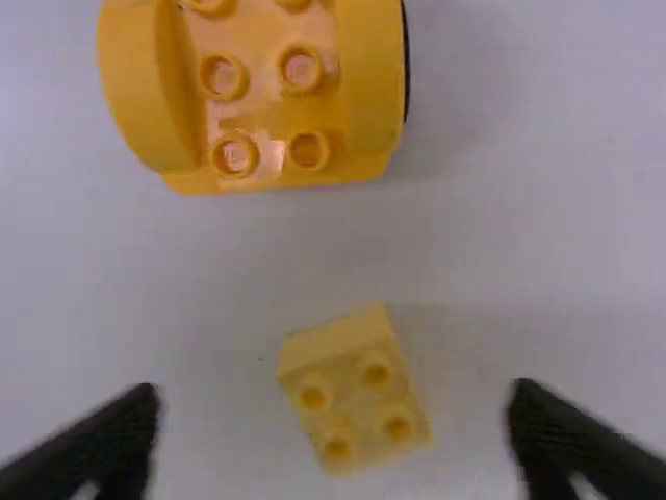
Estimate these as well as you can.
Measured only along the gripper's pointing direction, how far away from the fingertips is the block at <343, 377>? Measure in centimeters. 0.5 centimeters from the fingertips.
